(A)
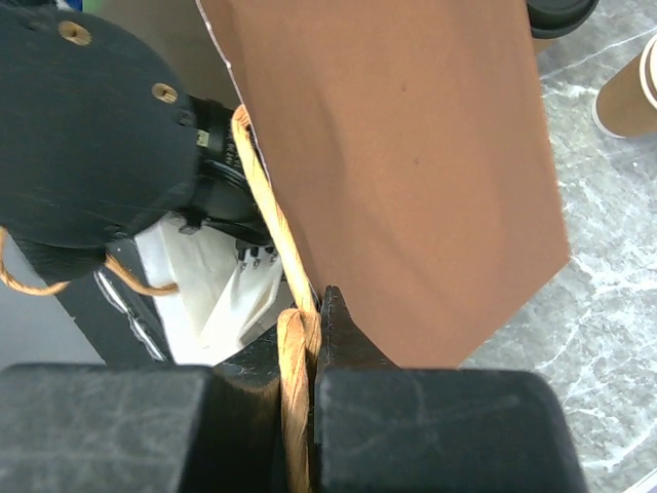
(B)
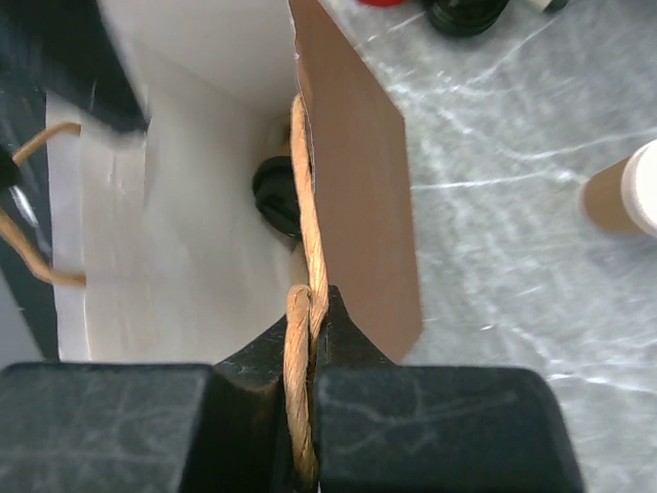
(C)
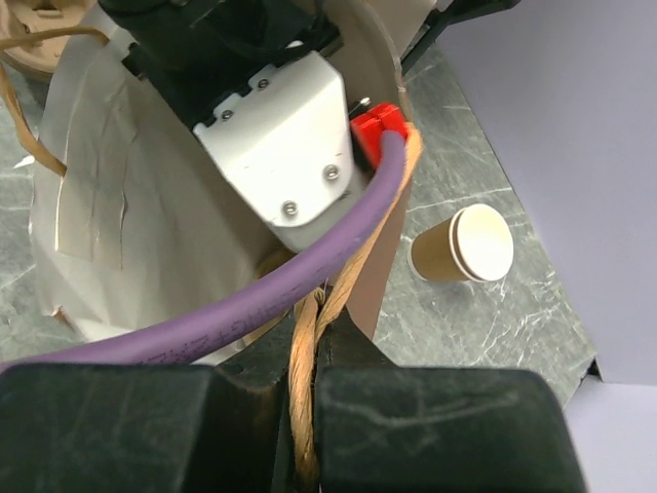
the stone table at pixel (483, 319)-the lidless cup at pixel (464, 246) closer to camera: the lidless cup
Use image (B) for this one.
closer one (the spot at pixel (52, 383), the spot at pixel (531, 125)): the spot at pixel (52, 383)
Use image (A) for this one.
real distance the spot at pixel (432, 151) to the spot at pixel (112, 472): 0.18 metres
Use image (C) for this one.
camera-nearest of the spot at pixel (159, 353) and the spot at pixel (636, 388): the spot at pixel (159, 353)
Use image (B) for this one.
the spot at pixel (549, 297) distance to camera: 0.43 metres
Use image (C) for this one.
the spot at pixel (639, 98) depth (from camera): 0.51 metres
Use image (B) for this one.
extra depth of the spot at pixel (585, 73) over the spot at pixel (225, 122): 0.10 metres
